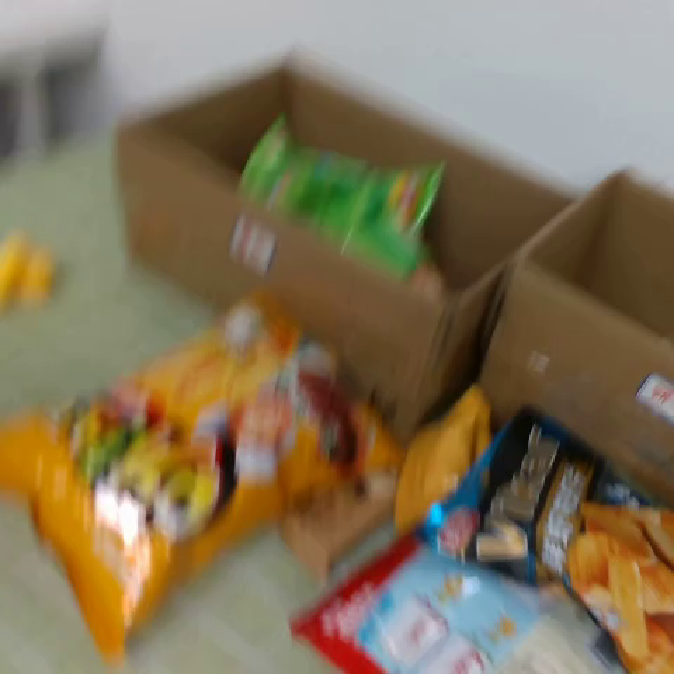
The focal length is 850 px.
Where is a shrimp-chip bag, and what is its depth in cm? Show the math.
Location: (142, 480)
Opposite edges: (52, 547), (331, 353)
Apparent size = √((331 − 52)² + (547 − 353)²) = 340 px
Physical size ≈ 21.4 cm
Distance from the camera = focal length × physical size / apparent size = 850 × 21.4 / 340 = 53.5 cm
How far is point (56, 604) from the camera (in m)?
0.50
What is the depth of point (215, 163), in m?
0.75
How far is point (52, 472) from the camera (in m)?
0.50
